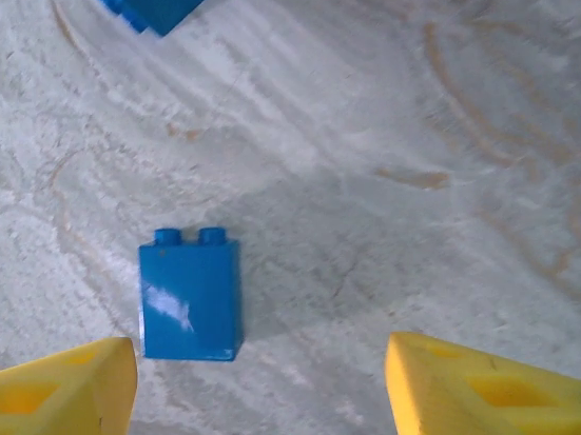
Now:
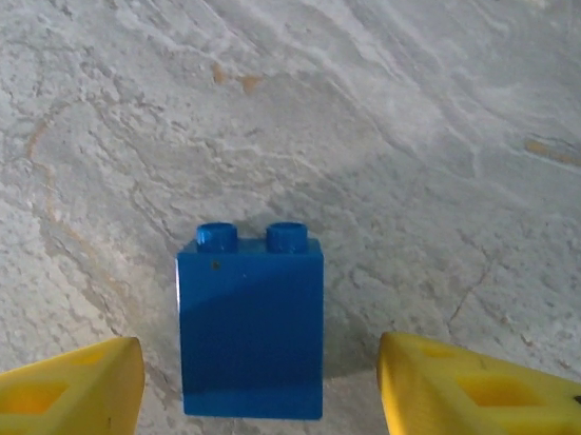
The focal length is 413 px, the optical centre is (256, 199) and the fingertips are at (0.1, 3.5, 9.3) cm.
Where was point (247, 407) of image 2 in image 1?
[185, 352]
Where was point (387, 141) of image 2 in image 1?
[282, 171]
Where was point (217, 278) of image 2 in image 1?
[164, 263]
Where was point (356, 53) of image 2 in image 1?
[259, 113]
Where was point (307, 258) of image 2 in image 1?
[220, 248]
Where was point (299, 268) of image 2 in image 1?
[215, 255]
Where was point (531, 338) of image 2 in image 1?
[393, 310]
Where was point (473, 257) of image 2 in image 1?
[347, 251]
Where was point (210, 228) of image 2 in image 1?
[162, 231]
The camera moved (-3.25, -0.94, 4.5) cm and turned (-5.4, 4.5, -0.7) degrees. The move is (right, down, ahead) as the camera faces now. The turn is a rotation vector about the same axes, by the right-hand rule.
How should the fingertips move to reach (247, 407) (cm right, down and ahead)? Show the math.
Match in image 1: (185, 352)
Lens distortion: small
With the camera's turn undone = (185, 352) rotated by (5.4, -4.5, 0.7) degrees = (152, 310)
Shift in y = 310 - 407 = -97 px
Pixels from centre = 310 - 199 = 111 px
Depth = (focal length · move down - pixels from centre · move ahead) / shift = (413 · (-0.94) - 111 · 4.5) / (-97) = (-388.22 - 499.5) / (-97) = -887.72 / (-97) = 9.2 cm
Right of the camera = (x - centre x) · depth / focal length = (247 - 256) · 9.2 / 413 = -0.2 cm
Down from the camera = (y - centre y) · depth / focal length = (407 - 199) · 9.2 / 413 = 4.6 cm
Offset = (right, down, depth) - fingertips = (-0.2, 4.6, 9.2) - (0.1, 3.5, 9.3) = (-0.3, 1.1, -0.1) cm
Would closing now pinch that exact spot? yes
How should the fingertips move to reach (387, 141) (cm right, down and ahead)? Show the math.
Match in image 1: (282, 171)
Lens distortion: small
With the camera's turn undone = (282, 171) rotated by (5.4, -4.5, 0.7) degrees = (250, 132)
Shift in x = 250 - 387 = -137 px
Pixels from centre = 250 - 256 = -6 px
Depth = (focal length · move right - pixels from centre · move ahead) / shift = (413 · (-3.25) - (-6) · 4.5) / (-137) = (-1342.25 - (-27)) / (-137) = -1315.25 / (-137) = 9.6 cm
Right of the camera = (x - centre x) · depth / focal length = (387 - 256) · 9.6 / 413 = 3.0 cm
Down from the camera = (y - centre y) · depth / focal length = (141 - 199) · 9.6 / 413 = -1.3 cm
Offset = (right, down, depth) - fingertips = (3.0, -1.3, 9.6) - (0.1, 3.5, 9.3) = (2.9, -4.8, 0.3) cm
Would closing now pinch that exact spot? no
